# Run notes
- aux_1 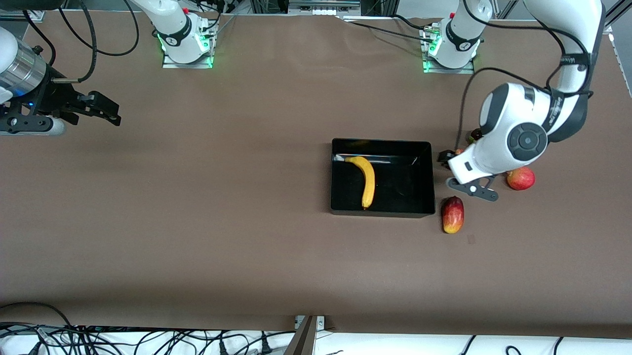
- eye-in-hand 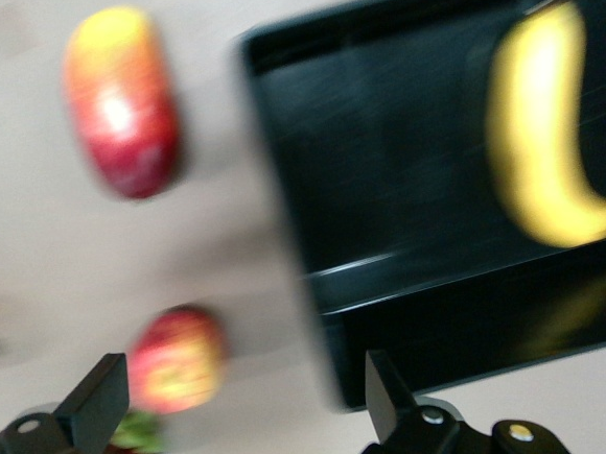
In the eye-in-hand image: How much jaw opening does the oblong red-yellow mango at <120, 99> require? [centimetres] Around 6.1cm
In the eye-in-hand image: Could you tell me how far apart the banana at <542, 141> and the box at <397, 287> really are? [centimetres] Around 15.6cm
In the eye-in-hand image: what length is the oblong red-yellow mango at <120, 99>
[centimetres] Around 11.4cm
